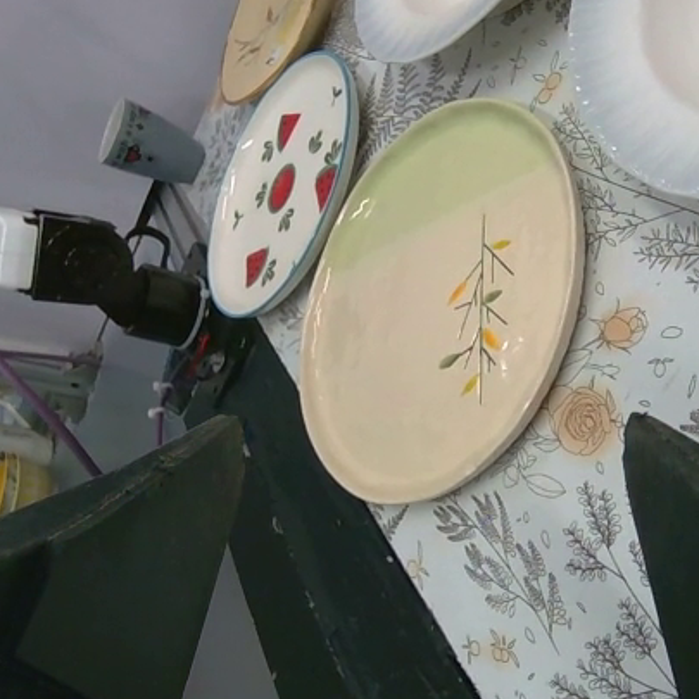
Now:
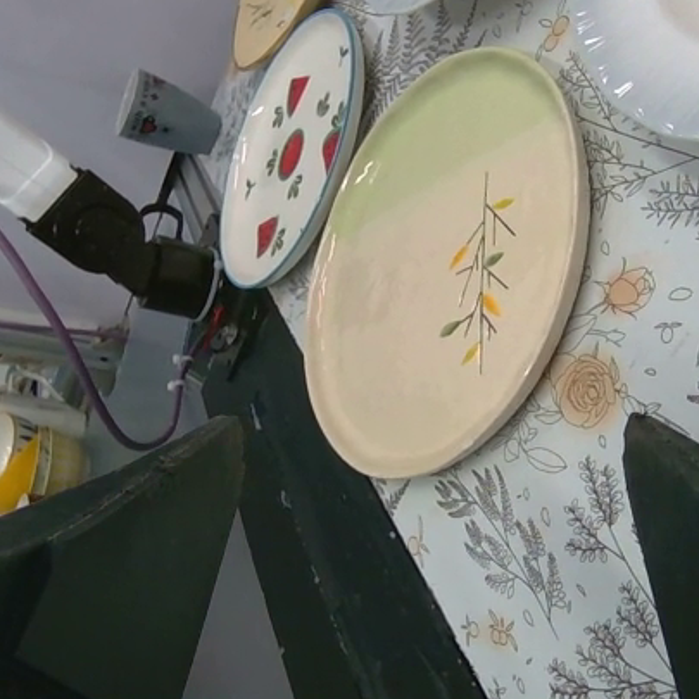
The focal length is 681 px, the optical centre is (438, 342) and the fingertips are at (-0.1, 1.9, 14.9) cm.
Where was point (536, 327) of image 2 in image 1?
[536, 360]
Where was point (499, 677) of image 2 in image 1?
[501, 693]
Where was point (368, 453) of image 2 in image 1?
[365, 479]
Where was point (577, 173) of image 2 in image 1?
[574, 219]
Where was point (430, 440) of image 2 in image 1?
[429, 467]
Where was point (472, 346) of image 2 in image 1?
[471, 377]
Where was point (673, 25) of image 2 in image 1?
[667, 91]
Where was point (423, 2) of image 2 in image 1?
[424, 55]
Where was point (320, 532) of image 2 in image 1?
[314, 557]
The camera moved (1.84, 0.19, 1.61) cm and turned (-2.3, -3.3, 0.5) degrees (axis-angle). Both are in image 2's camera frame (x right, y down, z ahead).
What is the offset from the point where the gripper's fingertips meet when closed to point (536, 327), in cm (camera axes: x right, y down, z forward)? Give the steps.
Same point in image 1: (536, 360)
Lens distortion: small
Without the rotation = (536, 360) rotated by (2.3, 3.3, -0.5) degrees = (576, 332)
Parallax in x = 576 - 536 = 40 px
Pixels from centre = 576 - 438 = 138 px
Depth = (focal length × move right - pixels from centre × move ahead) / parallax = (681 × 1.84 - 138 × 1.61) / 40 = (1253.04 - 222.18) / 40 = 1030.86 / 40 = 25.8 cm
Right of the camera = (x - centre x) × depth / focal length = (536 - 438) × 25.8 / 681 = 3.7 cm
Down from the camera = (y - centre y) × depth / focal length = (327 - 342) × 25.8 / 681 = -0.6 cm
Offset = (right, down, depth) - fingertips = (3.7, -0.6, 25.8) - (-0.1, 1.9, 14.9) = (3.8, -2.5, 10.9) cm
Between the fingers? no
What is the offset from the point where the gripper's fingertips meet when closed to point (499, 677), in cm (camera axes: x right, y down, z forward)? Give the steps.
Same point in image 1: (501, 693)
Lens distortion: small
Without the rotation = (501, 693) rotated by (2.3, 3.3, -0.5) degrees = (542, 661)
Parallax in x = 542 - 499 = 43 px
Pixels from centre = 542 - 438 = 104 px
Depth = (focal length × move right - pixels from centre × move ahead) / parallax = (681 × 1.84 - 104 × 1.61) / 43 = (1253.04 - 167.44) / 43 = 1085.6 / 43 = 25.2 cm
Right of the camera ≈ 2.3 cm
Down from the camera ≈ 12.5 cm
Offset = (right, down, depth) - fingertips = (2.3, 12.5, 25.2) - (-0.1, 1.9, 14.9) = (2.4, 10.6, 10.3) cm
Between the fingers? no
